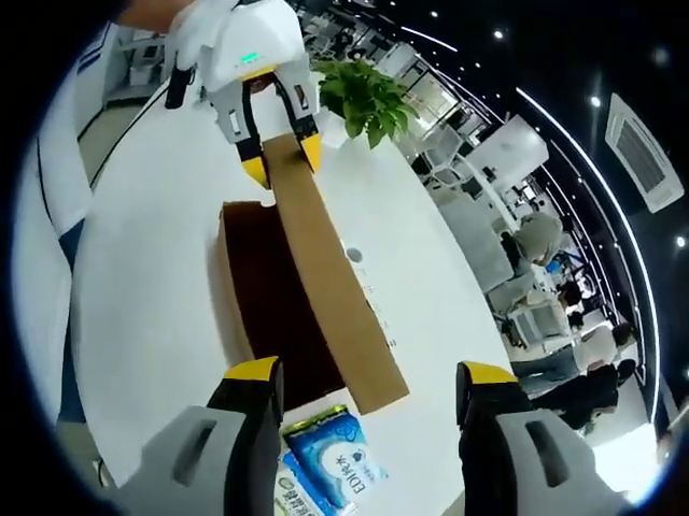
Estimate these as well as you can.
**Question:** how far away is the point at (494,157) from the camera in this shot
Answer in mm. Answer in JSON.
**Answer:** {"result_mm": 3734}

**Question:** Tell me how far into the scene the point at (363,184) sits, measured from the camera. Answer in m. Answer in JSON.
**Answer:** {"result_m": 0.71}

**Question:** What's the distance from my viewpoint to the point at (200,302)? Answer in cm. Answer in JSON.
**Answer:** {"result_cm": 28}

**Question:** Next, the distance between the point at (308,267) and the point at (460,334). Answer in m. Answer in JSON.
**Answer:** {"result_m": 0.61}

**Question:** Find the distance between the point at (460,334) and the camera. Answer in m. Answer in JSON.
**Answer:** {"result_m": 0.62}

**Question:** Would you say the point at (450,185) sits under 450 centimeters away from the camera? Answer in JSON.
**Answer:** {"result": true}

